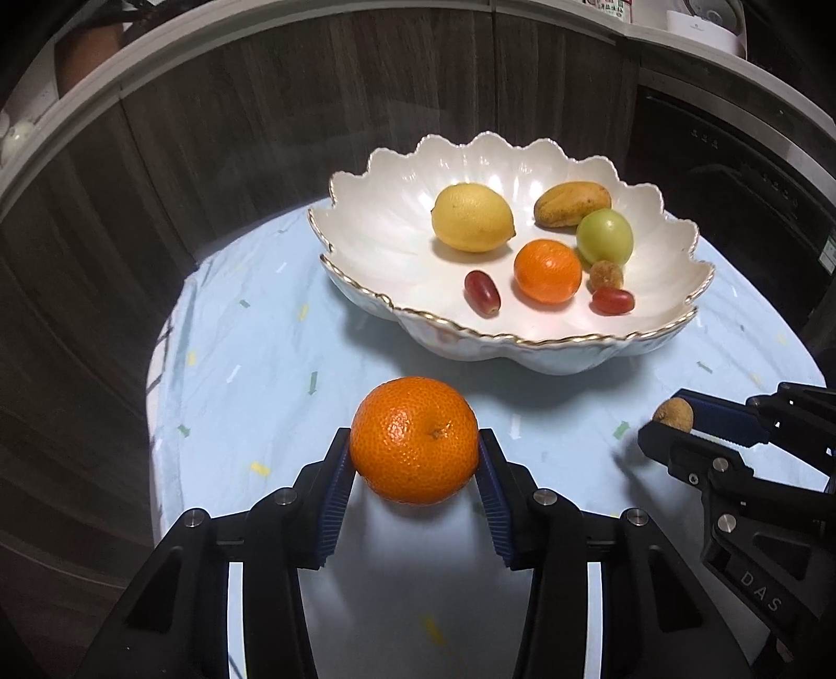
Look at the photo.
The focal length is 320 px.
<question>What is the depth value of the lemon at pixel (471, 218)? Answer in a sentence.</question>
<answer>Relative to the camera, the lemon at pixel (471, 218) sits at a depth of 20.7 cm.</answer>
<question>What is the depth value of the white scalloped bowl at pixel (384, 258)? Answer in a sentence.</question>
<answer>Relative to the camera, the white scalloped bowl at pixel (384, 258) sits at a depth of 23.0 cm.</answer>
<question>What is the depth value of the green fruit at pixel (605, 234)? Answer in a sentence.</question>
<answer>Relative to the camera, the green fruit at pixel (605, 234) sits at a depth of 19.4 cm.</answer>
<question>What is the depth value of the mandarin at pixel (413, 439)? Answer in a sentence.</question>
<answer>Relative to the camera, the mandarin at pixel (413, 439) sits at a depth of 9.7 cm.</answer>
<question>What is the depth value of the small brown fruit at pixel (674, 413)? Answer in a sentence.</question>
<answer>Relative to the camera, the small brown fruit at pixel (674, 413) sits at a depth of 10.8 cm.</answer>
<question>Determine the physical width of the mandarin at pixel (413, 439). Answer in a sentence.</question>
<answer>The width across the mandarin at pixel (413, 439) works out to 4.3 cm.</answer>
